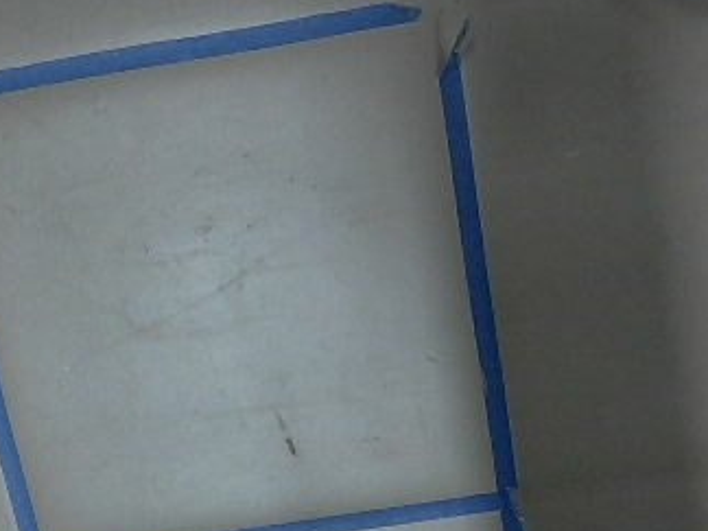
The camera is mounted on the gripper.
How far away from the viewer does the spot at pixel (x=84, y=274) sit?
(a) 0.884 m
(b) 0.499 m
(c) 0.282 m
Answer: (b)
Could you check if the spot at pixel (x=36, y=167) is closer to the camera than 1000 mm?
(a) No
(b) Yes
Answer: (b)
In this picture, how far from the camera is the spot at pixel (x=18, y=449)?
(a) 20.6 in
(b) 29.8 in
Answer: (a)
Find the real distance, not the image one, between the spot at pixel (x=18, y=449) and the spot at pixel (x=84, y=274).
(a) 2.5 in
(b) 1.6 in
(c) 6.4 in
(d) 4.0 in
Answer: (d)
